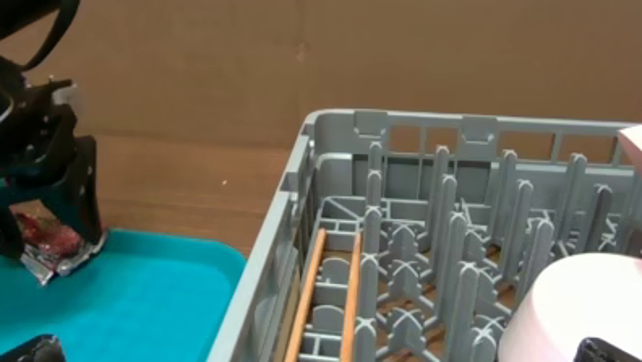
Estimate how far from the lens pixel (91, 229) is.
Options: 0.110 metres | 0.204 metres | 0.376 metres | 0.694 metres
0.376 metres
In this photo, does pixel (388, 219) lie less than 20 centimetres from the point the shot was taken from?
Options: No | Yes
No
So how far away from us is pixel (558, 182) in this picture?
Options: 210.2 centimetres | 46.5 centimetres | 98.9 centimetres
46.5 centimetres
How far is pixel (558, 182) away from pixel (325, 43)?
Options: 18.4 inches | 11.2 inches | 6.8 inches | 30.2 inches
11.2 inches
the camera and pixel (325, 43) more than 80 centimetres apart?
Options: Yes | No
No
